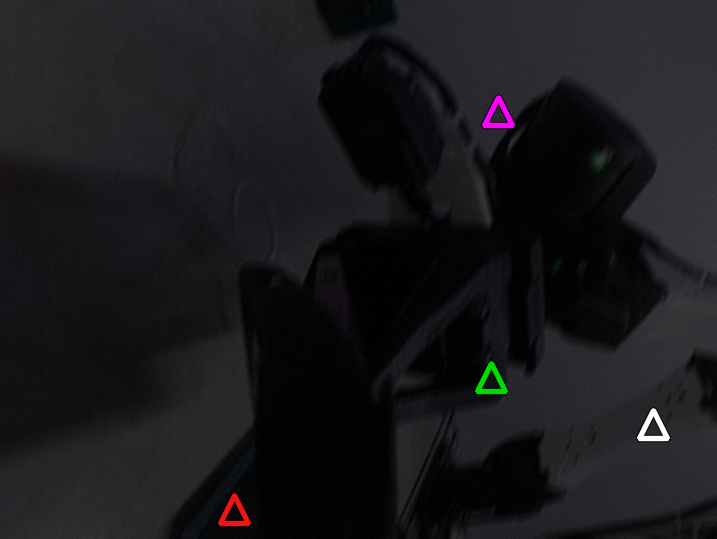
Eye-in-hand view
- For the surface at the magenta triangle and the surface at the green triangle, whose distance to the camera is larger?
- the surface at the magenta triangle
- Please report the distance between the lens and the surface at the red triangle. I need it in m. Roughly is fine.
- 0.20 m
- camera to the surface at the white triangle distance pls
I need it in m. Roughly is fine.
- 0.49 m
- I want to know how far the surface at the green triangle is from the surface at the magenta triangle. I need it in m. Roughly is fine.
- 0.64 m
